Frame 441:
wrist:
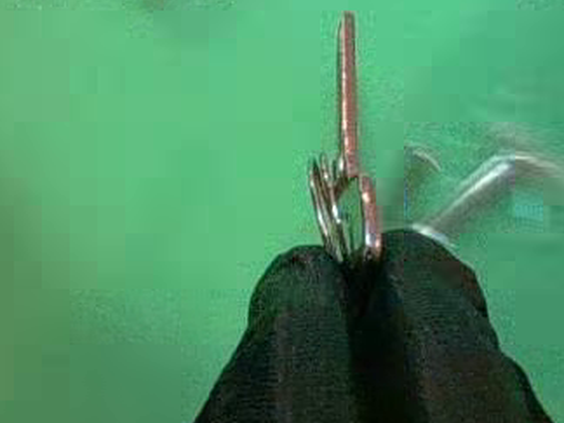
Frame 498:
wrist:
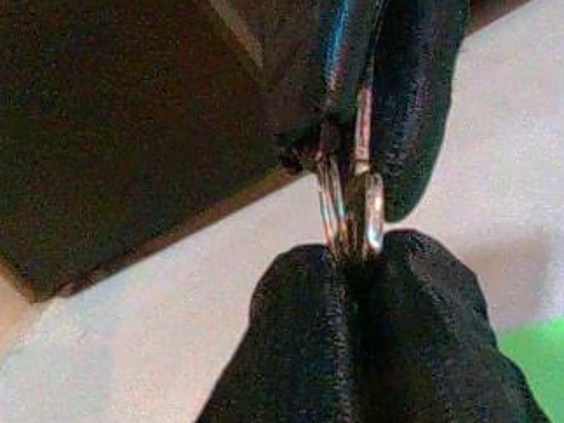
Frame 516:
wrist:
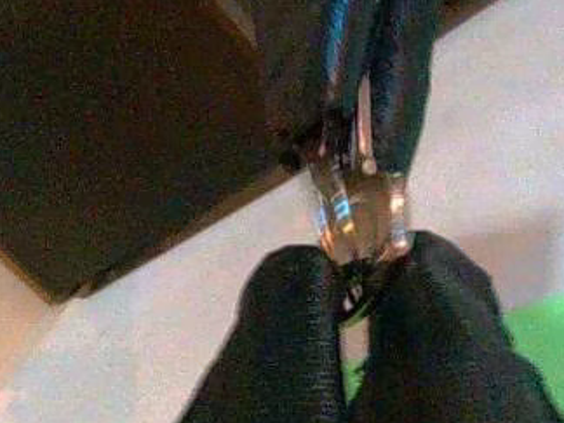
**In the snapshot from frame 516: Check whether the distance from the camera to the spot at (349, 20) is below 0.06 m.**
no

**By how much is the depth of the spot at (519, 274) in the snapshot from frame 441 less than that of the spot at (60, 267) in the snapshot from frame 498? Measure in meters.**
0.753

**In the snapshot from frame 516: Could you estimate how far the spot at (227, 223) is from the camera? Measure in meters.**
0.726

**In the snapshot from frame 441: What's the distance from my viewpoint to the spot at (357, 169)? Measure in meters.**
0.123

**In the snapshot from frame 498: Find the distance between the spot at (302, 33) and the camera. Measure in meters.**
0.096

